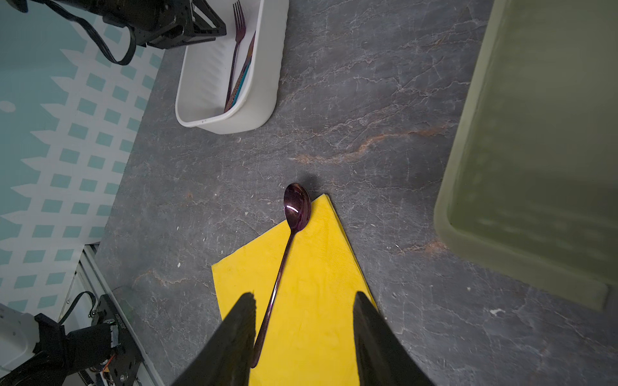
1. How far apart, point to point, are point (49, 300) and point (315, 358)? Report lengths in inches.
About 30.2 inches, straight-line.
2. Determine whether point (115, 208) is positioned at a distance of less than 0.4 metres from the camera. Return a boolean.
False
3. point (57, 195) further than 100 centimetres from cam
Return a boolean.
False
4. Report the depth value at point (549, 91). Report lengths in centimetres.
Point (549, 91) sits about 16.3 centimetres away.
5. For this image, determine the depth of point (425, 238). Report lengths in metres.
I'd estimate 0.192 metres.
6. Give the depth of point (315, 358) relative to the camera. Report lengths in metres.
Approximately 0.220 metres.
